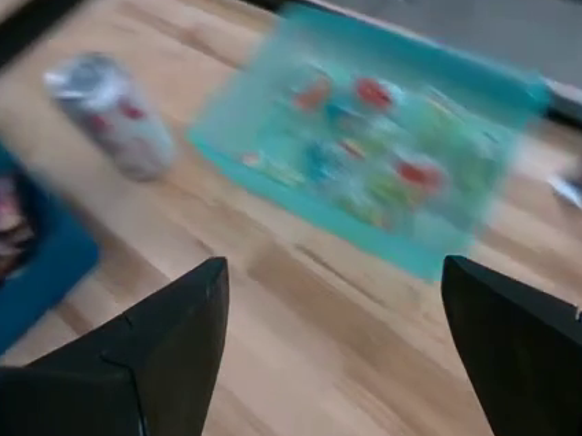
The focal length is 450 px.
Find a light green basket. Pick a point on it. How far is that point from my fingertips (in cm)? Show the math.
Where the fingertips would meet: at (343, 275), depth ≈ 10.9 cm
Light green basket: at (500, 93), depth ≈ 39.1 cm
Forward = object depth − fingertip depth = 39.1 − 10.9 = 28.2 cm
Right of the fingertips ≈ 16.6 cm
Down from the fingertips ≈ -11.2 cm
Distance = √(forward² + right² + down²) = √(28.2² + 16.6² + (-11.2)²) = 34.6 cm
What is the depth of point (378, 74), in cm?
45.8
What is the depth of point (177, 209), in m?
0.438
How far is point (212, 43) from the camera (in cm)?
55.0
